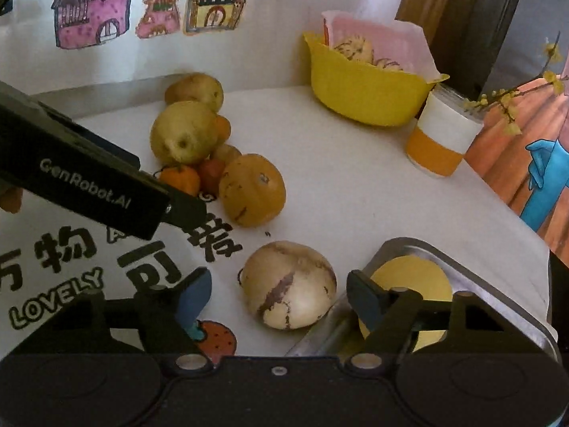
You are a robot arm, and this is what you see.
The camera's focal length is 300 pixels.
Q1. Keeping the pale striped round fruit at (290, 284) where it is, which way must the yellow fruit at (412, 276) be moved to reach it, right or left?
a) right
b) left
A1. b

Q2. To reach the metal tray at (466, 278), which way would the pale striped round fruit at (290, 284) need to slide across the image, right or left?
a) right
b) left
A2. a

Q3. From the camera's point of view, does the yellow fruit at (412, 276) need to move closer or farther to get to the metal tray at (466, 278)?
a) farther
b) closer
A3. a

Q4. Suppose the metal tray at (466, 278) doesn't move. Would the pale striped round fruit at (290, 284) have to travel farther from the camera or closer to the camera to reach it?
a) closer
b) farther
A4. b

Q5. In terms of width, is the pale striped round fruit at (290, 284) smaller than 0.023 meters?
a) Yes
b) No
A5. b

